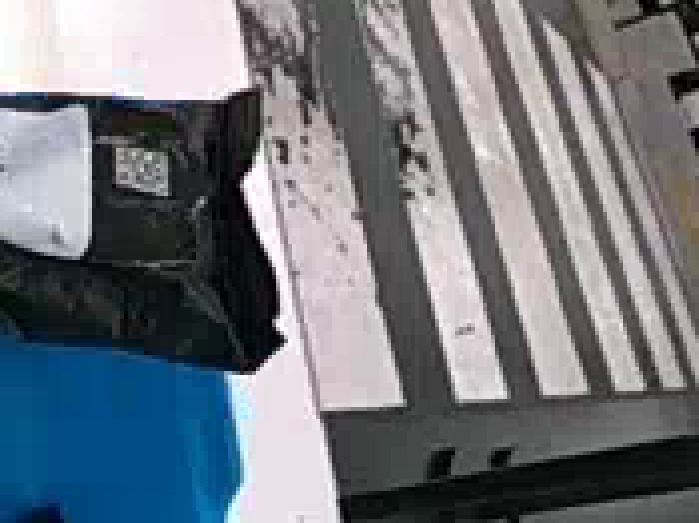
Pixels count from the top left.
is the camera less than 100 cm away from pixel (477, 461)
Nope
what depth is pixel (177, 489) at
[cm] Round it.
Roughly 28 cm
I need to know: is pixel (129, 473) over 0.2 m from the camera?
Yep
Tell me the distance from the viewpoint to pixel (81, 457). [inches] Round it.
Roughly 11 in
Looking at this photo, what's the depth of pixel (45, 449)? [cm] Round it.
Roughly 29 cm
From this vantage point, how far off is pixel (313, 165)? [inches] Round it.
Roughly 89 in
